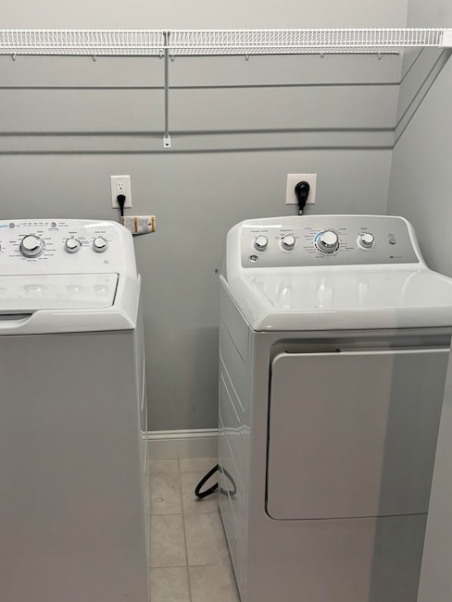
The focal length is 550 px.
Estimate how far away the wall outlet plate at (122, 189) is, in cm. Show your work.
Edge pixels: (123, 175), (125, 209)
Real span ~ 13.1 cm
Span in pixels = sqrt((125 - 123)**2 + (209 - 175)**2) = 34 px
Depth = focal length * real span / span in pixels = 550 * 13.1 / 34 = 211.9 cm
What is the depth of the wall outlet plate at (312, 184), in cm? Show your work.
Edge pixels: (296, 173), (296, 204)
Real span ~ 12.4 cm
Span in pixels = 204 - 173 = 31 px
Depth = focal length * real span / span in pixels = 550 * 12.4 / 31 = 220.0 cm
